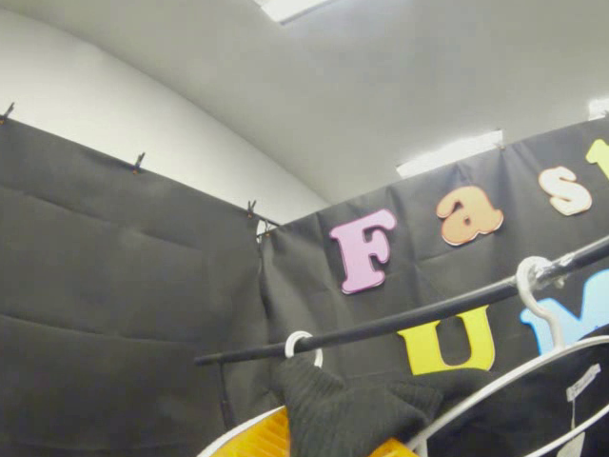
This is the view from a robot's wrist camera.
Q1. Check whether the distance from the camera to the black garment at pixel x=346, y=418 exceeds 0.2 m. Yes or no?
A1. no

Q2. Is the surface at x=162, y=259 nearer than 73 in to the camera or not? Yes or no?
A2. yes

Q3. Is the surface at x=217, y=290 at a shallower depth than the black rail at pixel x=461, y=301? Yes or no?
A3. no

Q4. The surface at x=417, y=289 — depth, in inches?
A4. 38 in

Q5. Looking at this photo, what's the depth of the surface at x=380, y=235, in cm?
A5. 115 cm

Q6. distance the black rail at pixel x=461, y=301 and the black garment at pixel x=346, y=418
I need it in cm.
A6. 19 cm

